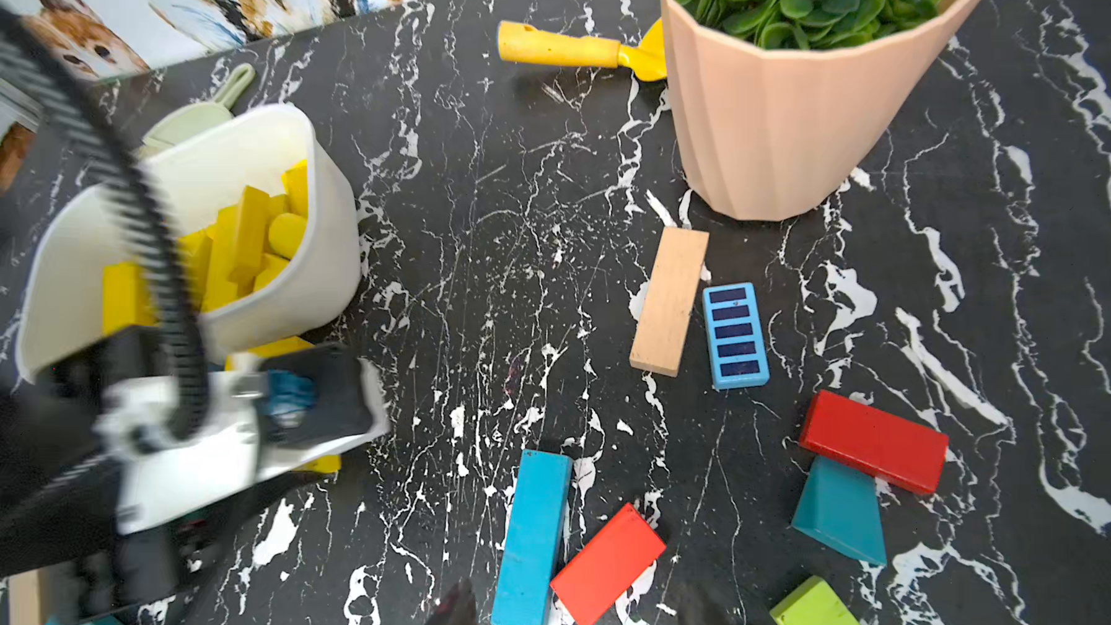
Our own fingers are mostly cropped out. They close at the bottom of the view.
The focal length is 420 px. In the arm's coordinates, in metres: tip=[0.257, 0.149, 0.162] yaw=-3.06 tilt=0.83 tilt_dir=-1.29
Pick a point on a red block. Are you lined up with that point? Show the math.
Red block: at (608, 569)
Going straight down, the gripper lands at: (636, 560)
Offset right in the image: about -0.014 m
Offset up in the image: about -0.004 m
Image right, in the arm's axes = (cos(yaw), sin(yaw)) = (cos(-3.06), sin(-3.06)) = (-0.997, -0.082)
Image up, in the arm's axes = (-sin(yaw), cos(yaw)) = (0.082, -0.997)
Move = offset right * image right + offset up * image up = -0.014 * (-0.997, -0.082) + (-0.004) * (0.082, -0.997) = (0.014, 0.005) m
New position = tip + move = (0.257, 0.149) + (0.014, 0.005) = (0.271, 0.154) m
Length of the move = sqrt(0.014^2 + 0.005^2) = 0.015 m
Lined up (within 0.02 m)? 0.015 < 0.02, so yes
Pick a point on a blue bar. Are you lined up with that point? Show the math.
Blue bar: at (531, 541)
Going straight down, the gripper lands at: (636, 560)
Offset right in the image: about -0.057 m
Offset up in the image: about 0.009 m
Image right, in the arm's axes = (cos(yaw), sin(yaw)) = (cos(-3.06), sin(-3.06)) = (-0.997, -0.082)
Image up, in the arm's axes = (-sin(yaw), cos(yaw)) = (0.082, -0.997)
Move = offset right * image right + offset up * image up = -0.057 * (-0.997, -0.082) + 0.009 * (0.082, -0.997) = (0.058, -0.004) m
New position = tip + move = (0.257, 0.149) + (0.058, -0.004) = (0.315, 0.145) m
Length of the move = sqrt(0.058^2 + (-0.004)^2) = 0.058 m
Lined up (within 0.02 m)? 0.058 >= 0.02, so no
